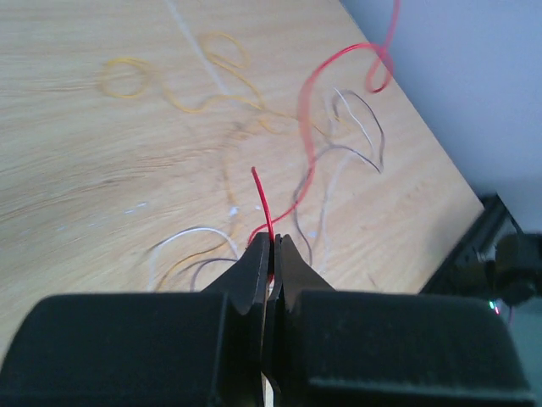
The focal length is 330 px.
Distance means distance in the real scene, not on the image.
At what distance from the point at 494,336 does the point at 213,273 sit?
352 millimetres

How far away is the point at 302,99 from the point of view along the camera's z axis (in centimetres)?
55.6

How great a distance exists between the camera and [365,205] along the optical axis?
0.53 metres

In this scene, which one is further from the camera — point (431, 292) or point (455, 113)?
point (455, 113)

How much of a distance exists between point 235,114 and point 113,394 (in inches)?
18.43

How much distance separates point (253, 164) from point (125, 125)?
0.17 meters

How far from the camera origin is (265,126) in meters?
0.49

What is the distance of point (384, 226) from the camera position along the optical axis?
20.94 inches

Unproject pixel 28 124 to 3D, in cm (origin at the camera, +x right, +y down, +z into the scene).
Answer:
(-24.7, -8.1, 33.3)

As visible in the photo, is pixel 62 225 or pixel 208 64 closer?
pixel 62 225

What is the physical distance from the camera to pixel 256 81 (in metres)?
0.52

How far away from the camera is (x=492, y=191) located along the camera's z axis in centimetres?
75.4

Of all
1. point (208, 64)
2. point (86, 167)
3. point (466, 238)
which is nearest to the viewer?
point (86, 167)

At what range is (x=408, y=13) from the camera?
0.72 meters

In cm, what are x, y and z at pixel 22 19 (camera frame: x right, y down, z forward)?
(-28.2, -21.0, 37.3)

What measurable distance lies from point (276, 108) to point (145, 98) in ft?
0.65

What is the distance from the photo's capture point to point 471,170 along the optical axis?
0.77 meters
